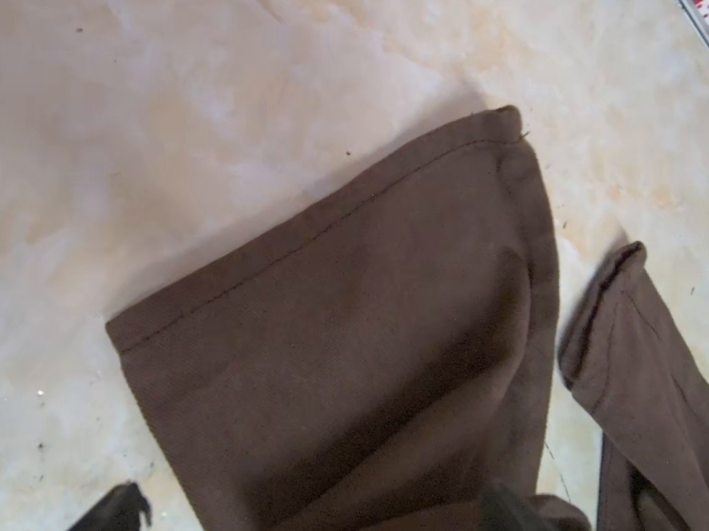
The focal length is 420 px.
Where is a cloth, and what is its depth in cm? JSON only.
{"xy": [340, 367], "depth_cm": 18.9}
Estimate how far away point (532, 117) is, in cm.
24.8
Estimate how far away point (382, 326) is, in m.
0.199
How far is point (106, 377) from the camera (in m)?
0.156
